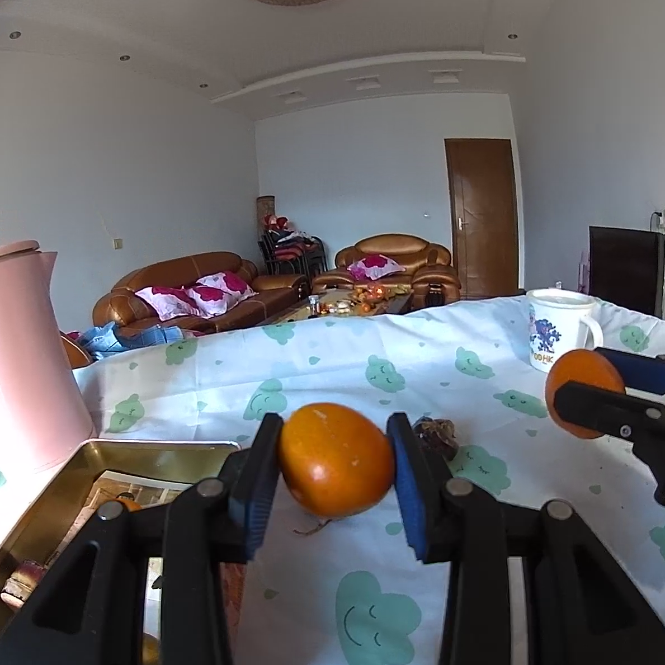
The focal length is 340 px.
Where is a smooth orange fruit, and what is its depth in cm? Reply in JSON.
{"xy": [336, 462], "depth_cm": 9.0}
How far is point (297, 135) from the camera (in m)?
4.130
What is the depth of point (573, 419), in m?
0.117
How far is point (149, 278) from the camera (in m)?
2.483
